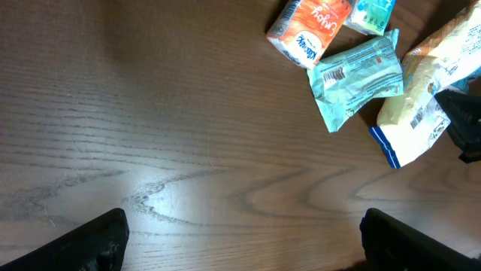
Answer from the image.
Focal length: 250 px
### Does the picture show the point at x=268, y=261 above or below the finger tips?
below

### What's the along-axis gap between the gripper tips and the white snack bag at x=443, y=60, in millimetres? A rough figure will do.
249

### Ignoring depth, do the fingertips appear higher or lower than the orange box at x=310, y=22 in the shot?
lower

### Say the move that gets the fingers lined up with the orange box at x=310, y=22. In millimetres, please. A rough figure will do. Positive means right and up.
+61, +68

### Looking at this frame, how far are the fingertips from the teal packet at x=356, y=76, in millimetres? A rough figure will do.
228

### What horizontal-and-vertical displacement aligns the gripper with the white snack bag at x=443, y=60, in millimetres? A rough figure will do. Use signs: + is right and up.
+257, +23

